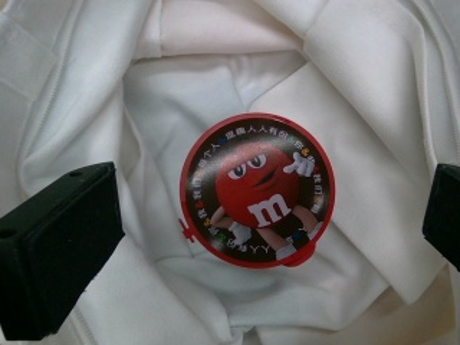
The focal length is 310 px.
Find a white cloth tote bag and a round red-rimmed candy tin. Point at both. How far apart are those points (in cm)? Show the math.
White cloth tote bag: pixel (109, 76), depth ≈ 16.4 cm
Round red-rimmed candy tin: pixel (258, 178), depth ≈ 12.6 cm
Gap in the image plane ≈ 9.3 cm
Depth gap = 16.4 - 12.6 = 3.8 cm
Distance = √(gap in the image plane² + depth gap²) = √(9.3² + 3.8²) = 10.0 cm
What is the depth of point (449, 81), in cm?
15.4
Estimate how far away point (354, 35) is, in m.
0.18
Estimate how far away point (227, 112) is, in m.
0.20
